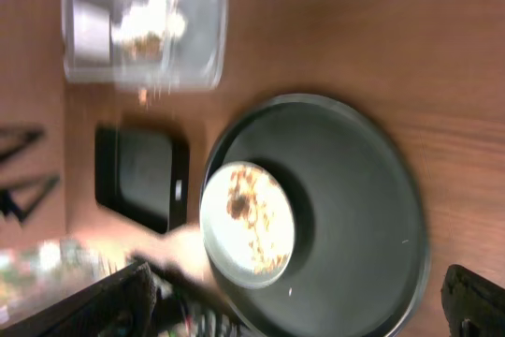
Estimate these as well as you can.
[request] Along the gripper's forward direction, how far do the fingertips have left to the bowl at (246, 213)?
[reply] 13 inches
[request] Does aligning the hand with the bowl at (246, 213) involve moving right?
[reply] no
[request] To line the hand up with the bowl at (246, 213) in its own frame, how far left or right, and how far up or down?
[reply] 3 inches left, then 8 inches down
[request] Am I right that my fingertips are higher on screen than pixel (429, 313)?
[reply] yes
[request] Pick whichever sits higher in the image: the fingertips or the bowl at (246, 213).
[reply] the bowl at (246, 213)
